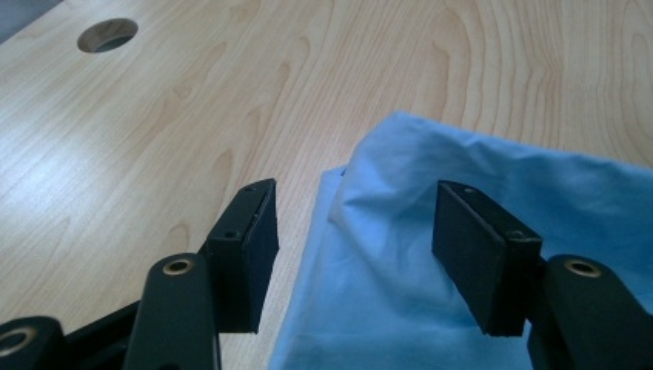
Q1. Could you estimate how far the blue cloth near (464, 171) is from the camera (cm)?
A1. approximately 14.7 centimetres

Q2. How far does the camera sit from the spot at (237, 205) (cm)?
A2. approximately 8.8 centimetres

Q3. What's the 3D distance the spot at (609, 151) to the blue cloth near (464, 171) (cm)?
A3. approximately 9.7 centimetres

